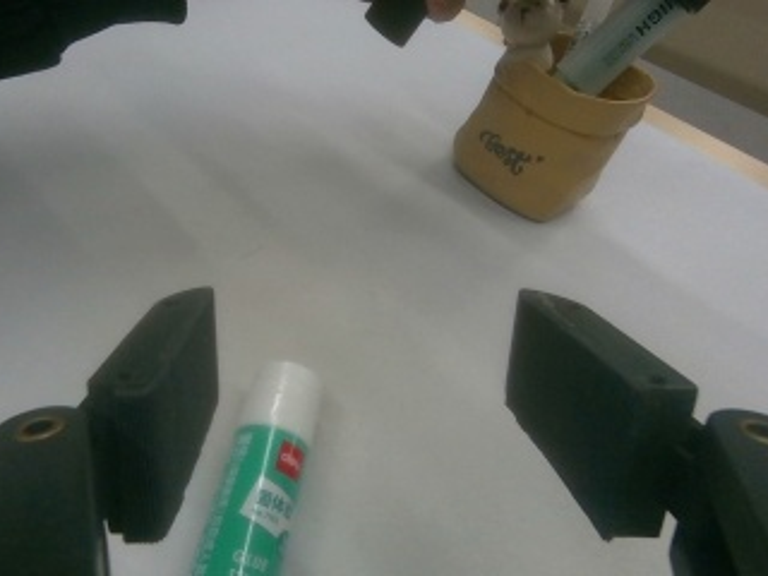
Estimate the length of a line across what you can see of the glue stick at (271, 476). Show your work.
Physical size ≈ 2.2 cm
Endpoints: (229, 465), (298, 484)
Apparent size = √((298 - 229)² + (484 - 465)²) = 72 px
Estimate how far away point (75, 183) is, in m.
0.27
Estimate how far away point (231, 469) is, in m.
0.16
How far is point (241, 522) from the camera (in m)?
0.14
